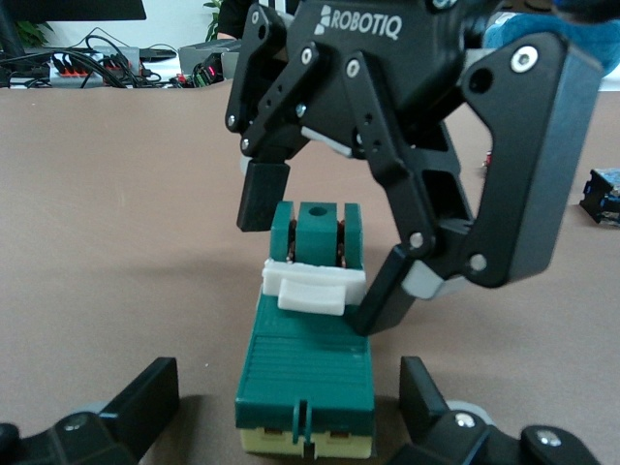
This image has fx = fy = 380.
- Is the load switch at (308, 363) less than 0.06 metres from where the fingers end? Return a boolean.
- true
